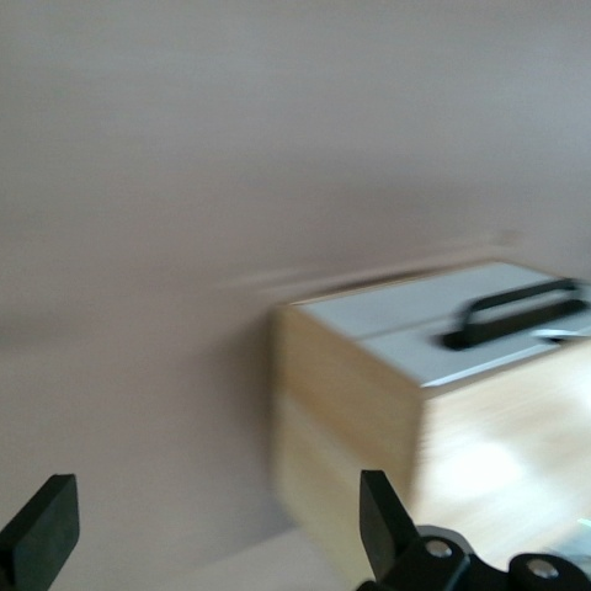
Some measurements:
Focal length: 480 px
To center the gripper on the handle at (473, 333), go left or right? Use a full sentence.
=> From the hand's current position, the handle at (473, 333) is to the right.
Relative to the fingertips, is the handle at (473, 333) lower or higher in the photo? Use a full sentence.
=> The handle at (473, 333) is higher in the photo.
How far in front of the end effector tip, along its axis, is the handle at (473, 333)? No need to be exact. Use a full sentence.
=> The forward distance from the fingertips along the gripper's pointing direction to the handle at (473, 333) is 23 cm.
